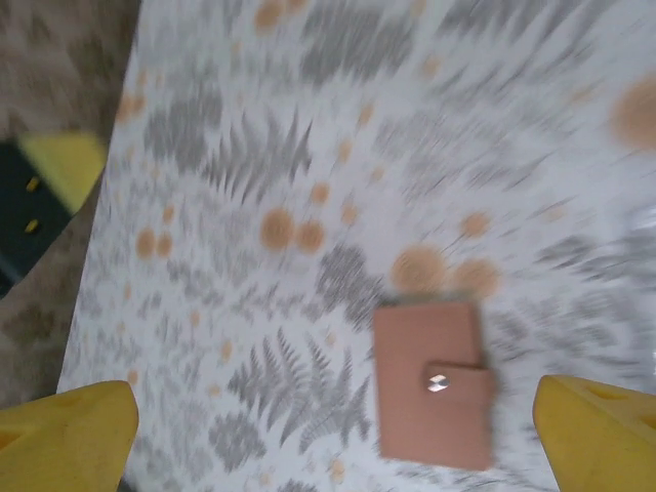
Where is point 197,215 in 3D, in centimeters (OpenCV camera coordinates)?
(-15.0, -3.4, 45.0)

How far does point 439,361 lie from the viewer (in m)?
0.28

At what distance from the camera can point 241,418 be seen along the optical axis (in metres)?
0.38

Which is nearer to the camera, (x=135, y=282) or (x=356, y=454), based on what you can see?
(x=356, y=454)

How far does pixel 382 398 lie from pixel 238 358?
0.526ft

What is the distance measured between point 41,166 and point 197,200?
29.4cm

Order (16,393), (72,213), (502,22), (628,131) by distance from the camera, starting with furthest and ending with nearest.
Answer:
(16,393), (502,22), (628,131), (72,213)

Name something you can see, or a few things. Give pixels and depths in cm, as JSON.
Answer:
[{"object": "wallet", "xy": [431, 384], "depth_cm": 27.2}]

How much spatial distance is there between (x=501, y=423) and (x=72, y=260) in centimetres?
65.6

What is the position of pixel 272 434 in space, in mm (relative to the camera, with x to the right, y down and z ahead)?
(-52, 168, 355)

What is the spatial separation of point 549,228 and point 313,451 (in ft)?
0.82

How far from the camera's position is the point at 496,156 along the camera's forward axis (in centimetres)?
27.7

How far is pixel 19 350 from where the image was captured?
60.1cm

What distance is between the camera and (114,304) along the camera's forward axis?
52.4cm

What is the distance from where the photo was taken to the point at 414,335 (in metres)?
0.29

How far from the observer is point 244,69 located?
0.44 metres

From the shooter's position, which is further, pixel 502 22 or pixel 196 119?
pixel 196 119

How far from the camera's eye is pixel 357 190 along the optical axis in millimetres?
337
